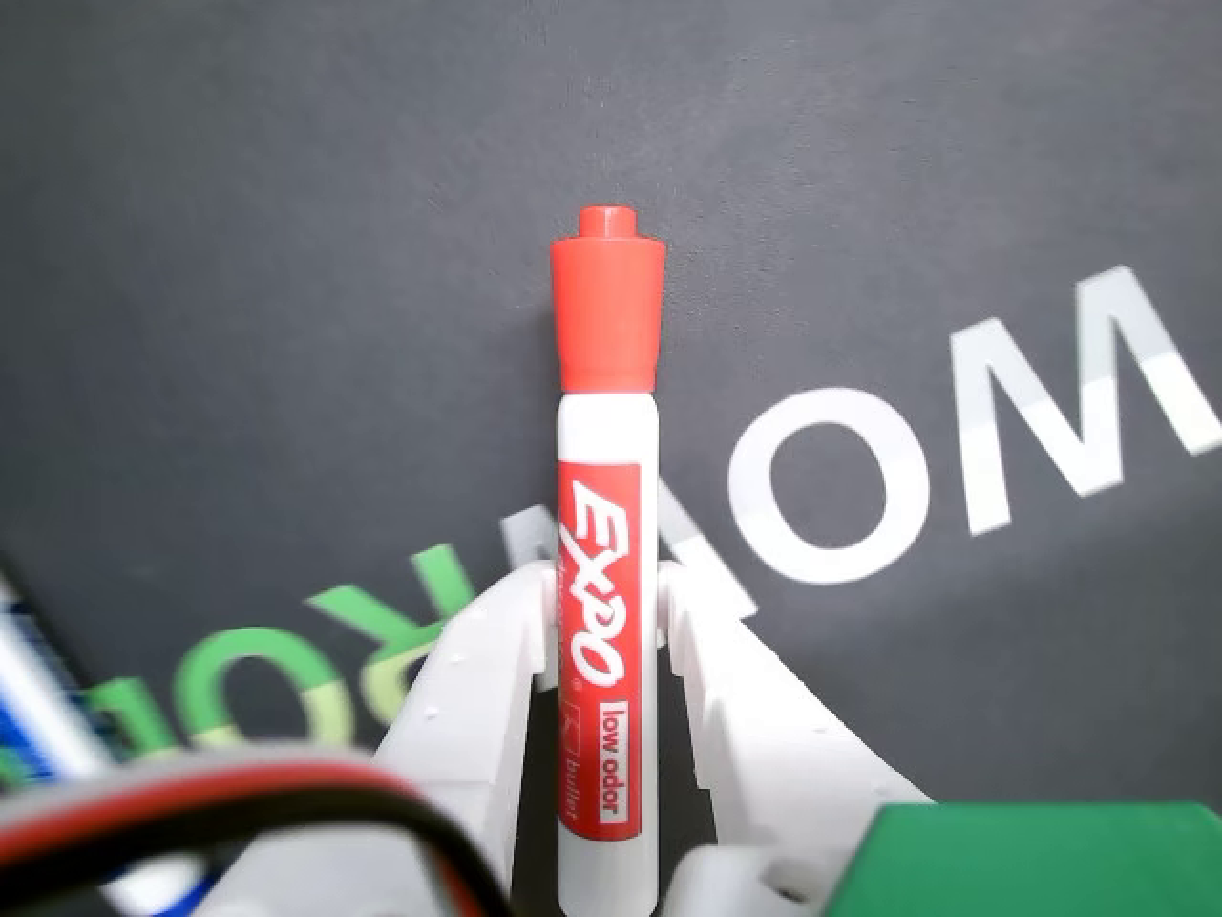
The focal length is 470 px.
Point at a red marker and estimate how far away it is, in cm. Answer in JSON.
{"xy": [604, 268], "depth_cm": 8.1}
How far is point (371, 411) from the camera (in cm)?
10.9
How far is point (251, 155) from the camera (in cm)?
10.5
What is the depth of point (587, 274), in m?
0.082
